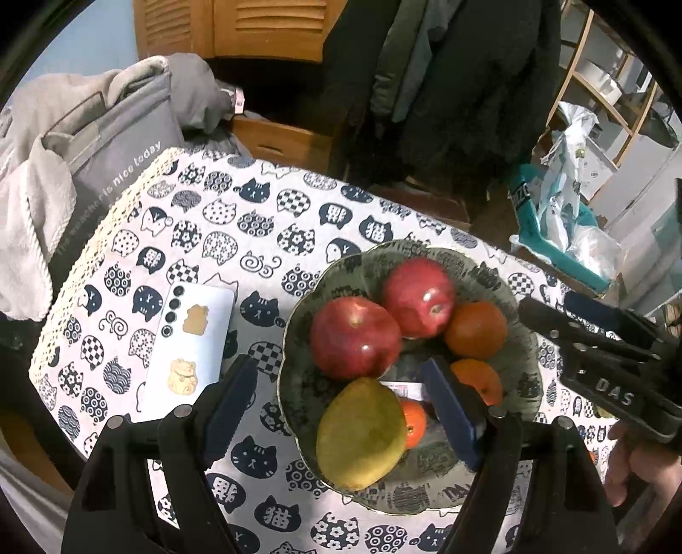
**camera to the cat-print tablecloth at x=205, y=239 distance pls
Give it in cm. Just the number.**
26.8

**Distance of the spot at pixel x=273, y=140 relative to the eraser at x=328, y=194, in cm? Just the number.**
eraser not found

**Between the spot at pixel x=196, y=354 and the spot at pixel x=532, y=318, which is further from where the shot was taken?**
spot at pixel x=196, y=354

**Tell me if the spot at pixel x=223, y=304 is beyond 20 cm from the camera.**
yes

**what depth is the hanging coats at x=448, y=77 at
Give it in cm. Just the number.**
29.3

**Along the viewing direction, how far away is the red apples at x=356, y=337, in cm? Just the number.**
18.8

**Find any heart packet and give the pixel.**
heart packet not visible

